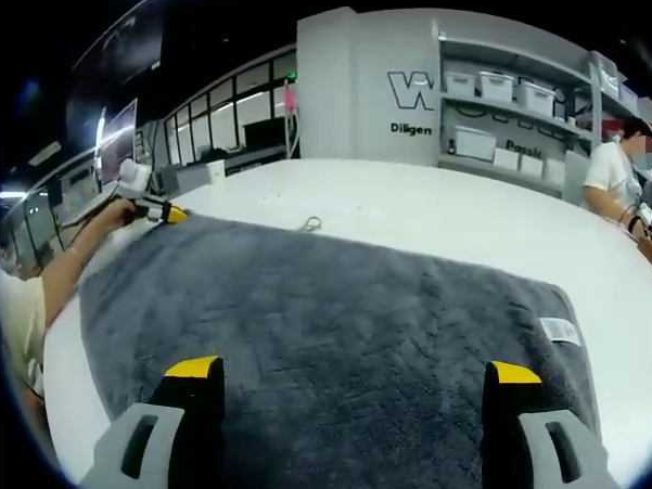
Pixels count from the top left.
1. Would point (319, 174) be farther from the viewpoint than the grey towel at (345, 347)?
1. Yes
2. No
1.
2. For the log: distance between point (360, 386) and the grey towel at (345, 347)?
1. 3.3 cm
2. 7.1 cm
1.
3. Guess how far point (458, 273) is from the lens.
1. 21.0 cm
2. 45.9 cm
1.
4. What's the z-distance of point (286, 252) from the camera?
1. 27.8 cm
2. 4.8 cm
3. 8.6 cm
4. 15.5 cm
1.
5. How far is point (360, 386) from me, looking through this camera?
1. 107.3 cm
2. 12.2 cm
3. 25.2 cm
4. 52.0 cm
2.
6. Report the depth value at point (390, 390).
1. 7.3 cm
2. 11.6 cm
2.
